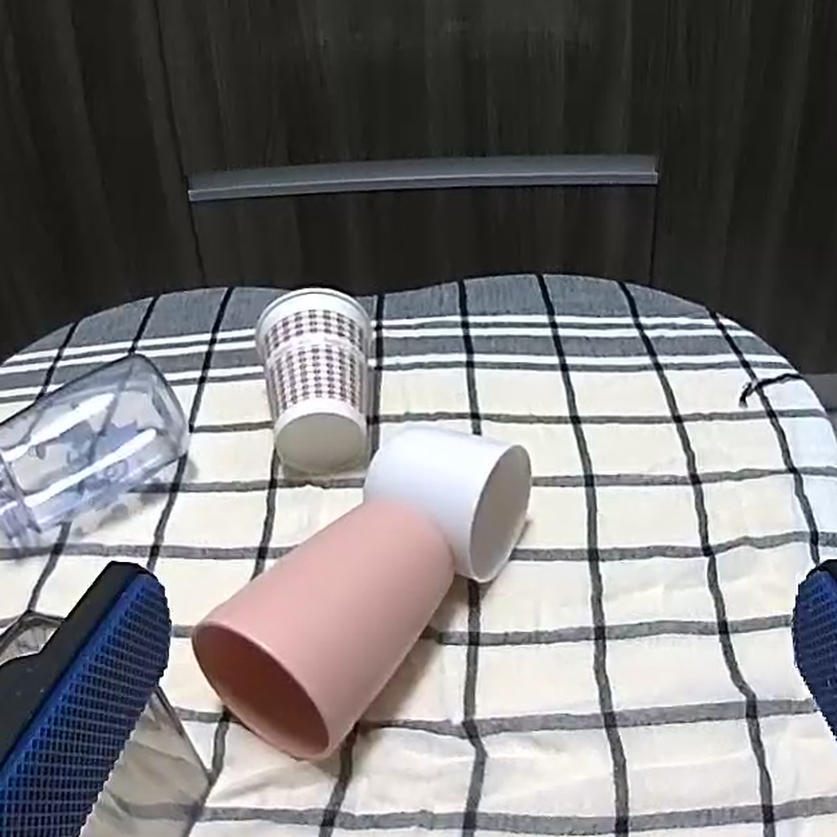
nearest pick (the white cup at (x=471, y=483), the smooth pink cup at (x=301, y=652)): the smooth pink cup
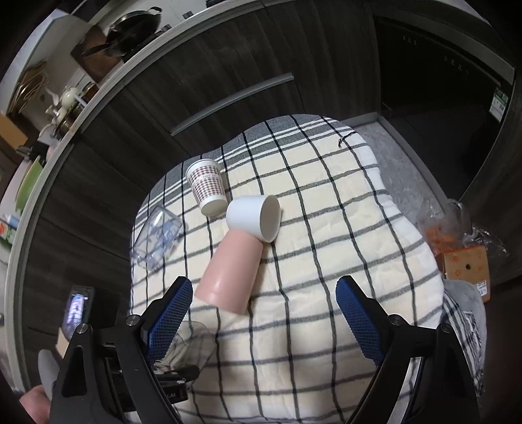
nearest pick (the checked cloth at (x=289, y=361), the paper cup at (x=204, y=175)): the checked cloth
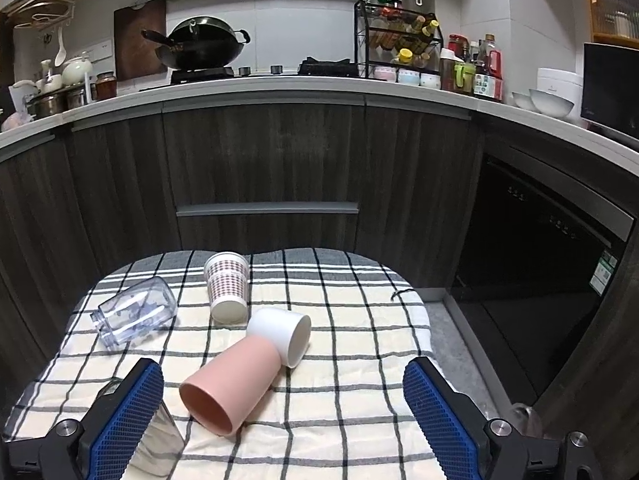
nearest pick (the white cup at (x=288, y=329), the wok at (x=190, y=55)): the white cup
